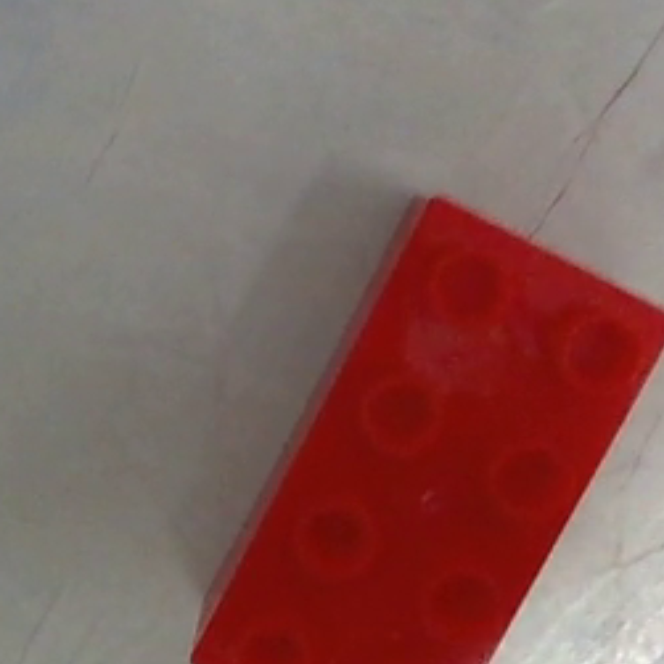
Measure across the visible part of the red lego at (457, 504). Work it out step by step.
Physical size: about 3.2 cm
Edges: (302, 423), (548, 551)
Apparent size = sqrt((548 - 302)^2 + (551 - 423)^2) = 277 px
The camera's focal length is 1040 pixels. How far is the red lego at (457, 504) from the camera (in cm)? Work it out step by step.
Depth = focal length * physical size / apparent size = 1040 * 3.2 / 277 = 12.0 cm
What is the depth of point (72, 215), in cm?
13.9
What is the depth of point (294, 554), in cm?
12.1
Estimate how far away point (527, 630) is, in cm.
14.1
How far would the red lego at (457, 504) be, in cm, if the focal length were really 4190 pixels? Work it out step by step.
Depth = focal length * physical size / apparent size = 4190 * 3.2 / 277 = 48.4 cm
